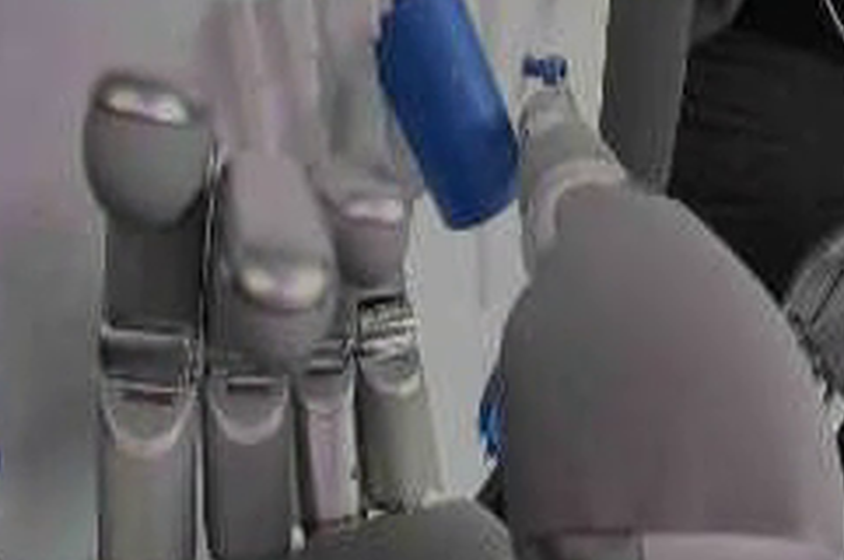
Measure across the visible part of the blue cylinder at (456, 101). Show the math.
Physical span ≈ 3.0 cm
Edge pixels: (399, 123), (495, 87)
Apparent span = √((495 − 399)² + (123 − 87)²) = 103 px
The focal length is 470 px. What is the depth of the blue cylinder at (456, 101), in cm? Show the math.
Depth = focal length × physical span / apparent span = 470 × 3.0 / 103 = 13.7 cm
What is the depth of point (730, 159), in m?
1.383
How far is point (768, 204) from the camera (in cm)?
120.0
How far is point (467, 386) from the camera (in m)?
0.285
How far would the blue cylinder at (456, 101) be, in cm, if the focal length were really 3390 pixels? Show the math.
Depth = focal length × physical span / apparent span = 3390 × 3.0 / 103 = 98.7 cm
